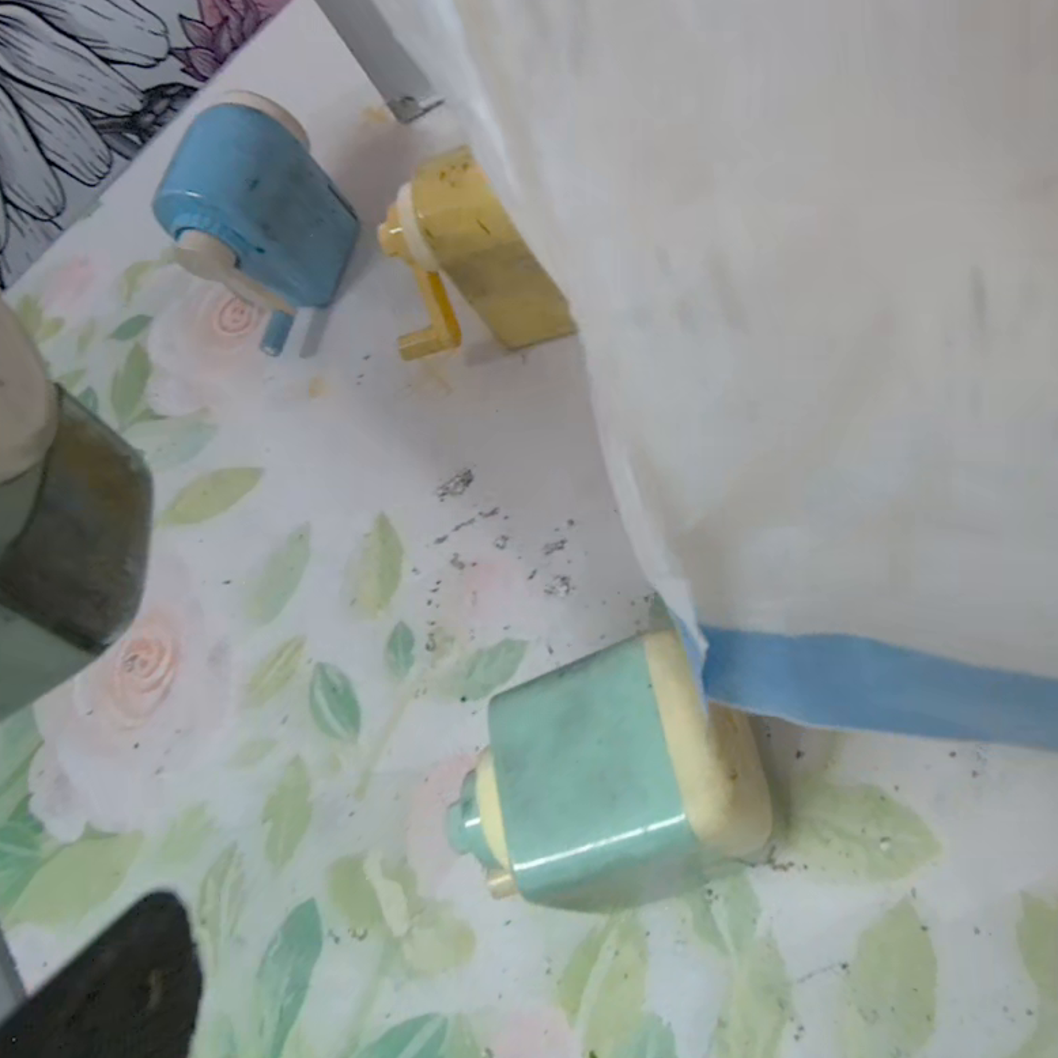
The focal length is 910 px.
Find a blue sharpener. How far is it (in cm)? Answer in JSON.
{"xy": [250, 207], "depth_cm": 41.3}
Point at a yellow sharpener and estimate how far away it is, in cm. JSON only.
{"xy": [450, 229], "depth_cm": 36.0}
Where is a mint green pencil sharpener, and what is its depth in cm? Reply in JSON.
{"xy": [613, 801], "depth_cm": 23.5}
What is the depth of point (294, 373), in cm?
45.7
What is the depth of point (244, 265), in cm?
42.6
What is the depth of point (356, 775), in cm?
35.0
